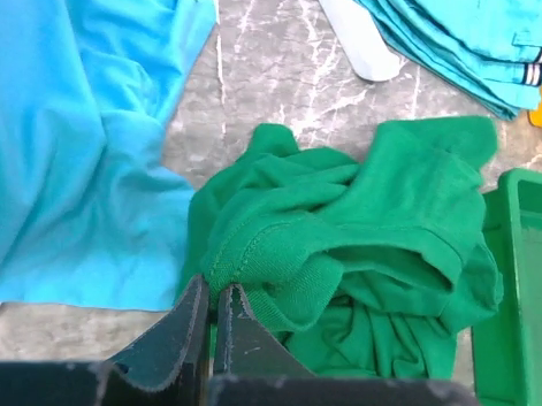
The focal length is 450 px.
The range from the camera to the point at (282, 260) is 16.9 cm.
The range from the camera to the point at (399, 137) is 33.7 cm.
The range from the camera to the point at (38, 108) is 24.6 cm.
